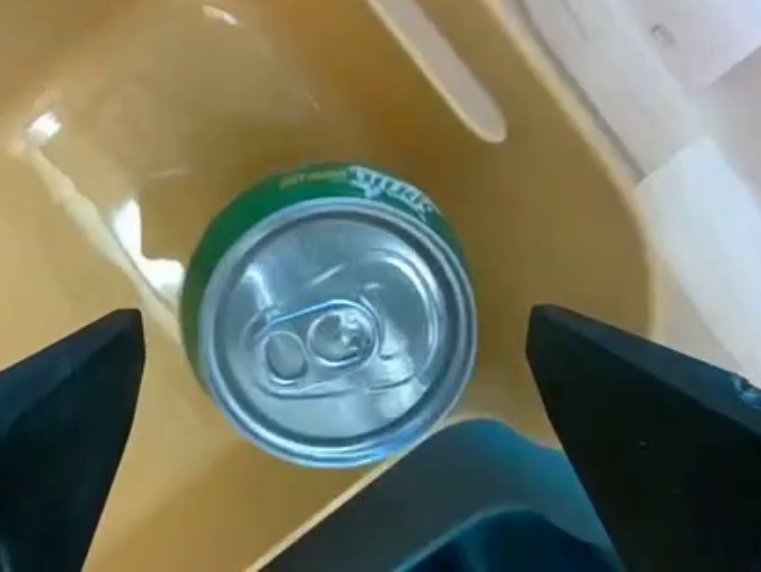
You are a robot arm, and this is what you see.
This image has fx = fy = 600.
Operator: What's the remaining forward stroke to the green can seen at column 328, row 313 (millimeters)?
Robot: It's 6 millimeters.
